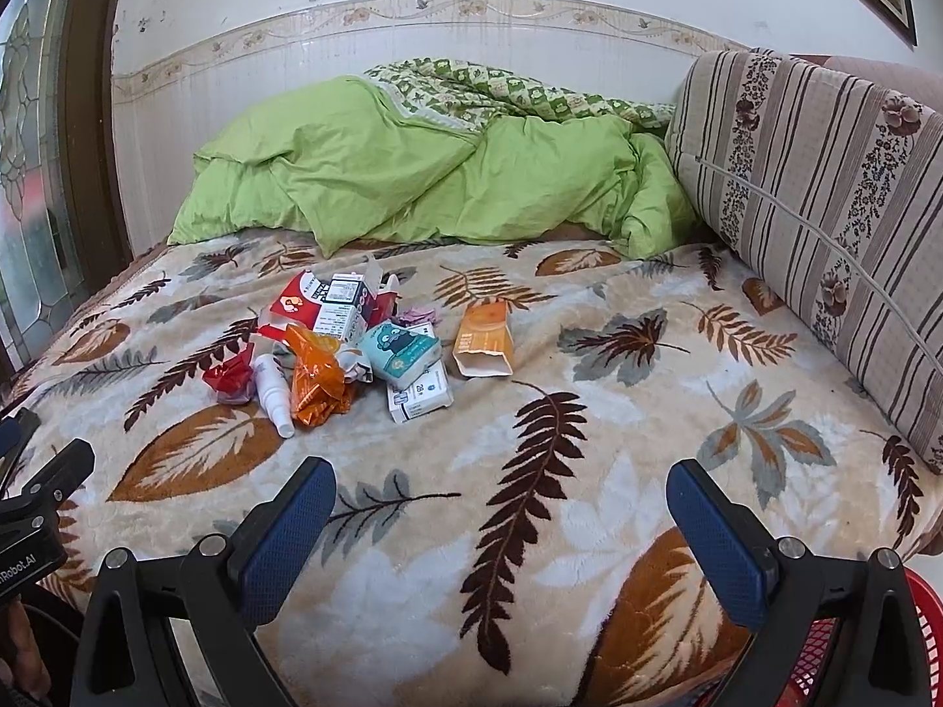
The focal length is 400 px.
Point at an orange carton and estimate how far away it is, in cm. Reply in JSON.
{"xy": [485, 339], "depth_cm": 37.1}
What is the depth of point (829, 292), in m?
0.39
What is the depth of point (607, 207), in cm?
74.0
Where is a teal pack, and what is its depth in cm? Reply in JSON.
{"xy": [401, 352], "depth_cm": 32.7}
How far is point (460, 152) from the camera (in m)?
0.67
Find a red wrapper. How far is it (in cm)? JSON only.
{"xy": [231, 378], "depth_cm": 28.3}
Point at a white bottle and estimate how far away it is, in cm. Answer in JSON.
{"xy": [273, 395], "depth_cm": 29.2}
